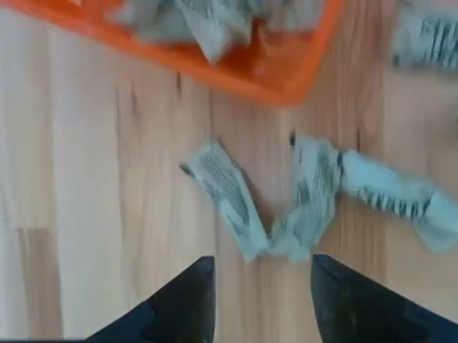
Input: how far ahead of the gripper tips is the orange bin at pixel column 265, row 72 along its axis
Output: 0.078 m
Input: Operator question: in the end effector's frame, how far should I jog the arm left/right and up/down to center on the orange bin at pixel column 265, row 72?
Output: 0.004 m to the right and 0.056 m up
